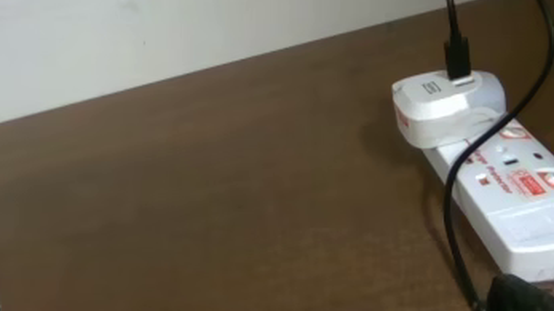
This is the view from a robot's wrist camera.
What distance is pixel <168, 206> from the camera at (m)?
0.415 m
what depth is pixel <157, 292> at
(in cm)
34.1 cm
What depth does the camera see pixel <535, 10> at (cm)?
56.8 cm
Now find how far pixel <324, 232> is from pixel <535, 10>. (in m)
0.387 m
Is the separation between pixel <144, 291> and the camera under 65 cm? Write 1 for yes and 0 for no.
1
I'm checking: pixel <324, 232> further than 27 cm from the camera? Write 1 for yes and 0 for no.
1
